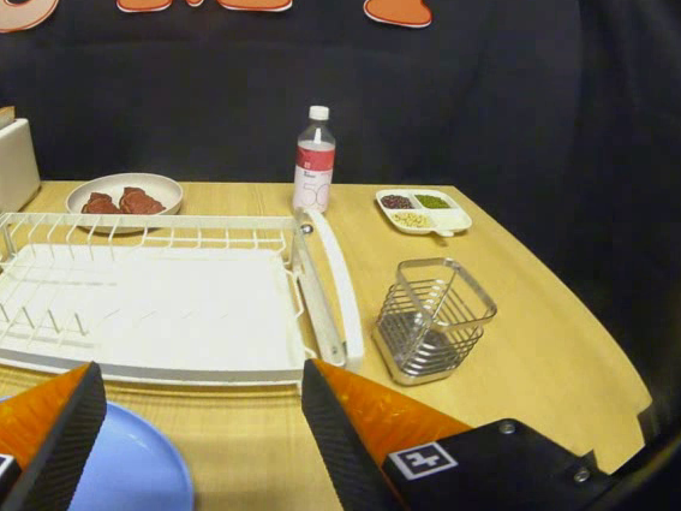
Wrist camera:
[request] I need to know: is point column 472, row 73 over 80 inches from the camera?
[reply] No
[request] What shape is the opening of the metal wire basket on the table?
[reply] The basket's opening is roughly square with rounded corners.
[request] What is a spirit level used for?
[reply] A spirit level is used to check whether a surface is perfectly horizontal or vertical.
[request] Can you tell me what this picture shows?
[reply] It shows a wooden table in front of a dark curtain, set with kitchen things such as a white dish rack and a wire basket, with my orange and black gripper in the foreground.
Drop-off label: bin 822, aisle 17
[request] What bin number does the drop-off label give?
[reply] The label gives bin 822.
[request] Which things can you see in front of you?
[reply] I can see a white dish rack, a metal wire basket, a bottle with a pink label, a dish of reddish-brown items, a divided tray of small foods and part of a blue plate.
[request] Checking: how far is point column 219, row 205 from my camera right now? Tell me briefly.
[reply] About 24.8 inches from the camera.
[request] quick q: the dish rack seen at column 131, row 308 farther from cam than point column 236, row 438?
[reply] Yes
